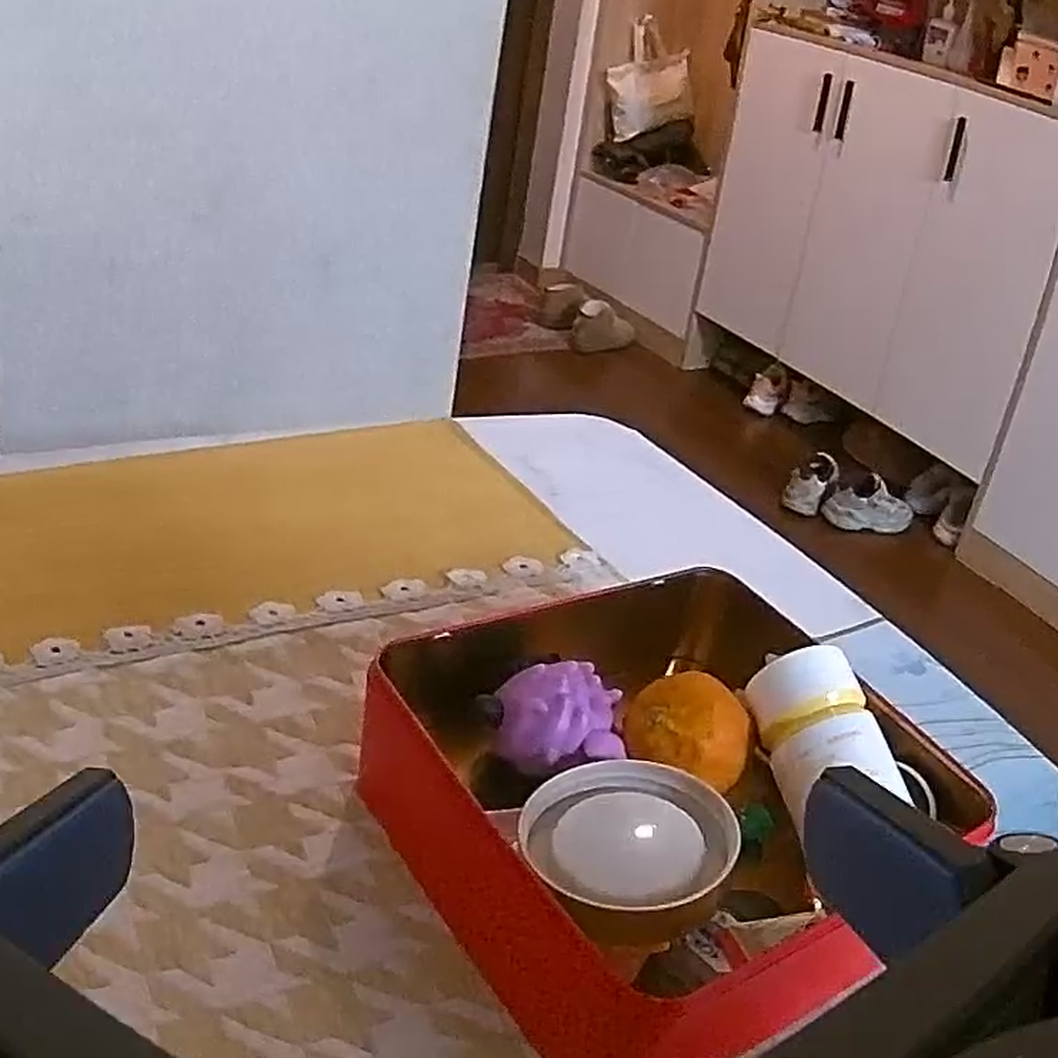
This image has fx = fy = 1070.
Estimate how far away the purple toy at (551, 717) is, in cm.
41.0
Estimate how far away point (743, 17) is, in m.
2.50
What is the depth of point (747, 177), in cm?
252.2
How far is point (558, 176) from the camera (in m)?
3.12
